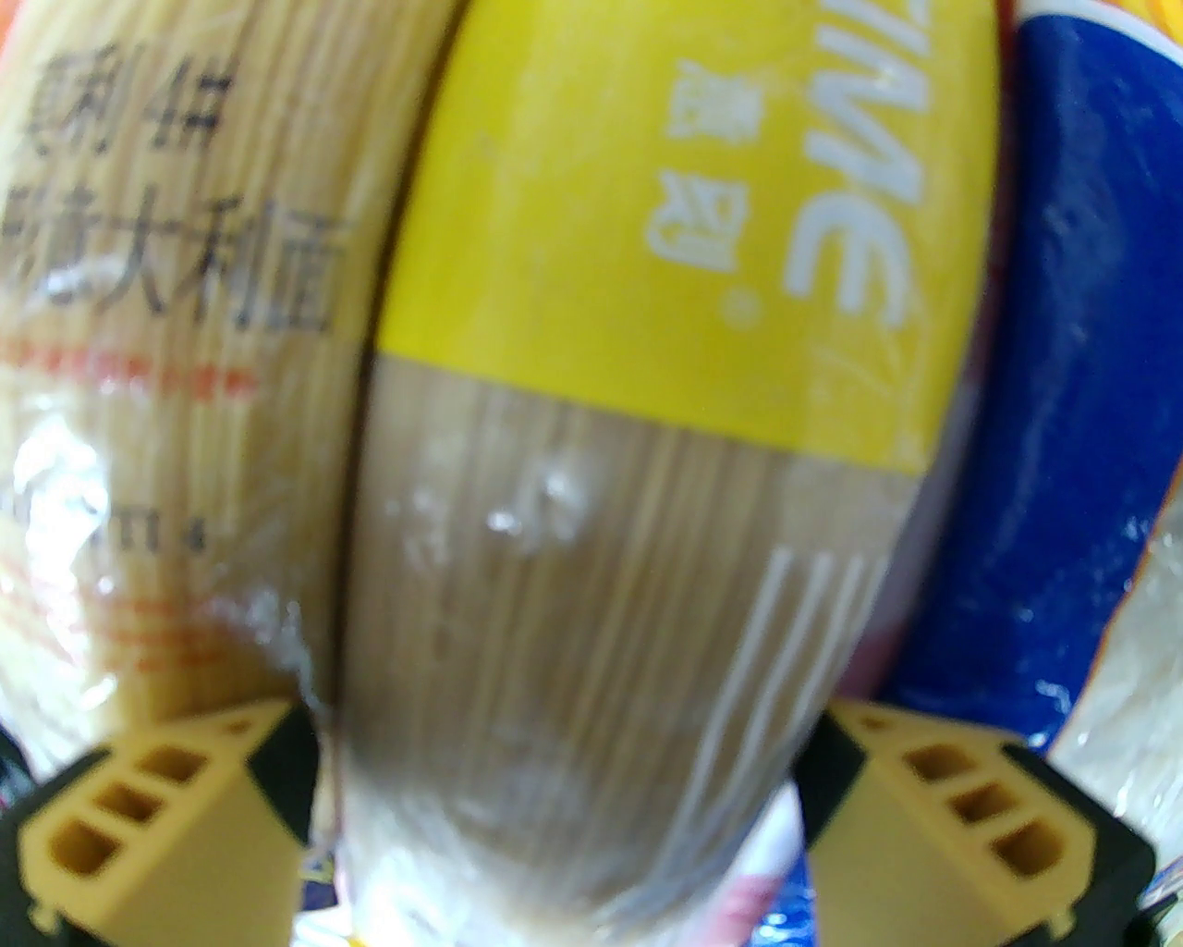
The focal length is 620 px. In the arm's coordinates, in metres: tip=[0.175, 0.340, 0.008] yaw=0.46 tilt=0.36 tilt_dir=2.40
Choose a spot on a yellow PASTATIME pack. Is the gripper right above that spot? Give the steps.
Yellow PASTATIME pack: pixel (704, 215)
Where the gripper would land: (567, 755)
Gap right in the image ≈ 0.016 m
Gap up in the image ≈ 0.076 m
Image right, in the arm's axes = (cos(yaw), sin(yaw)) = (cos(0.46), sin(0.46)) = (0.896, 0.444)
Image up, in the arm's axes = (-sin(yaw), cos(yaw)) = (-0.444, 0.896)
Move = gap right × image right + gap up × image up = 0.016 × (0.896, 0.444) + 0.076 × (-0.444, 0.896) = (-0.019, 0.075) m
Goal = tip + move = (0.175, 0.340) + (-0.019, 0.075) = (0.156, 0.415) m
Length of the move = √((-0.019)² + 0.075²) = 0.077 m
Lined up (within 0.02 m)? 0.077 ≥ 0.02, so no
